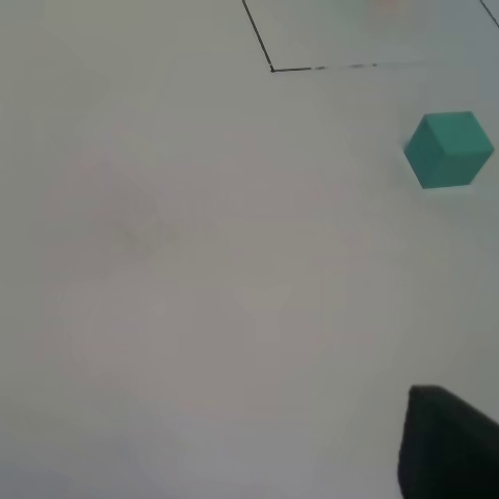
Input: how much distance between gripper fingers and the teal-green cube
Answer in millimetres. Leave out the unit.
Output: 394
